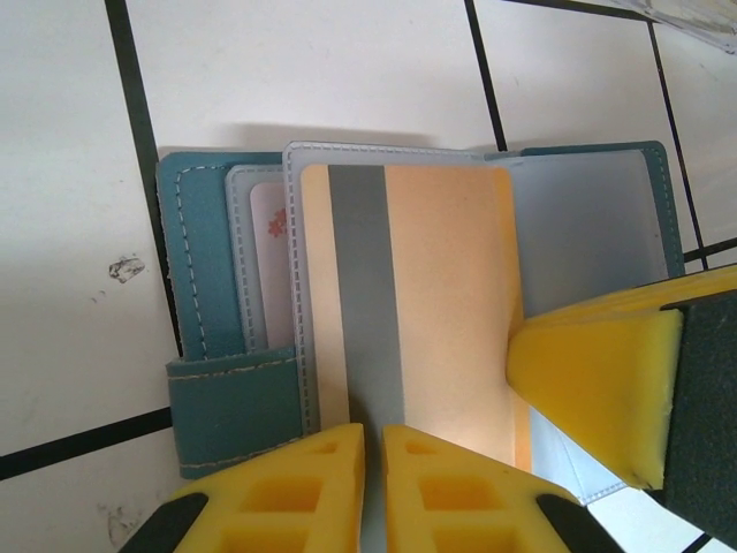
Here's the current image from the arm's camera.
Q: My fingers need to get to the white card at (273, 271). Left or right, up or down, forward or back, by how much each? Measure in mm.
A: 20 mm to the left, 33 mm up and 14 mm forward to reach the white card at (273, 271).
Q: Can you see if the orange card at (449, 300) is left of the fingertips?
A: no
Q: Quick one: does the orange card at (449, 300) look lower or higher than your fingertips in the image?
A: In the image, the orange card at (449, 300) appears higher than the fingertips.
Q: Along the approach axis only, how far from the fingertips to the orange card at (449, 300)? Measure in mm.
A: 21 mm.
